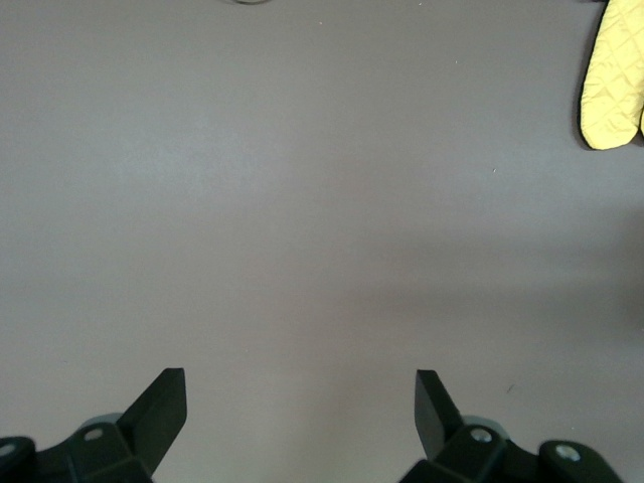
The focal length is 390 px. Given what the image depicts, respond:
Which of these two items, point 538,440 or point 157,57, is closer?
point 157,57

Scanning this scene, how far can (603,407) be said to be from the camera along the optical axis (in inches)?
26.69

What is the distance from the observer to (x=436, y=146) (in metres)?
0.623

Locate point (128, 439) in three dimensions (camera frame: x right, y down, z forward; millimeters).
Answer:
(-59, 58, 115)

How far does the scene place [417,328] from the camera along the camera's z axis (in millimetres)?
655

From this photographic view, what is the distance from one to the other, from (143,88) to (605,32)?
0.718 meters

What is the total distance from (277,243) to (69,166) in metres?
0.349

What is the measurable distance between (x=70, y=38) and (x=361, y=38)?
446 millimetres

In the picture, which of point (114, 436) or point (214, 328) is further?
point (214, 328)

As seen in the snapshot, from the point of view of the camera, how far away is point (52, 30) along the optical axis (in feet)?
1.937

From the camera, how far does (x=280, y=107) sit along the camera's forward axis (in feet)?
2.003

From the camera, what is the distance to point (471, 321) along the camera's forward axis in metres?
0.656

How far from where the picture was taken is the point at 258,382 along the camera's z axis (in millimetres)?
659

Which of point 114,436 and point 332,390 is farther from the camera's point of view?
point 332,390

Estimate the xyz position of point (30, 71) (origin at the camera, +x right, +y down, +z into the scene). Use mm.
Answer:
(-453, -268, 596)

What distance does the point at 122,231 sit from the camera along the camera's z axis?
626 millimetres

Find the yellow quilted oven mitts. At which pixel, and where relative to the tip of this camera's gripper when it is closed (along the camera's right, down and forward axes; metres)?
(611, 87), offset (0.457, -0.310, 0.439)

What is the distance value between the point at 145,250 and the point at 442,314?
500 millimetres
